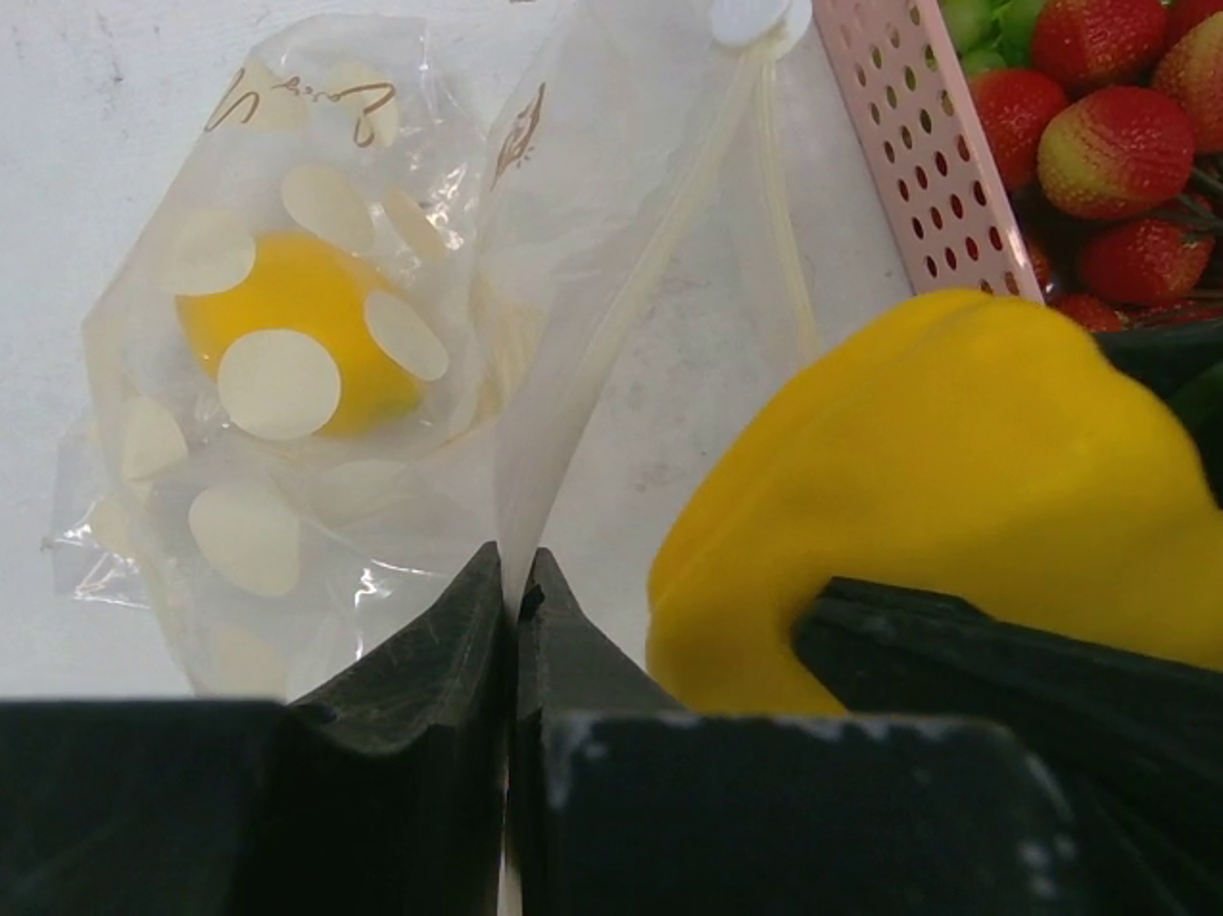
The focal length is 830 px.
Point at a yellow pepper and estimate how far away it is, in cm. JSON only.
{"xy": [962, 463], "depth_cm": 11.1}
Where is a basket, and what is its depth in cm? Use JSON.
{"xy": [901, 79], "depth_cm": 27.2}
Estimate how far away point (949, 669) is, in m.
0.097
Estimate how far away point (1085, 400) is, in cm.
10.6
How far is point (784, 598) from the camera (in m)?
0.126
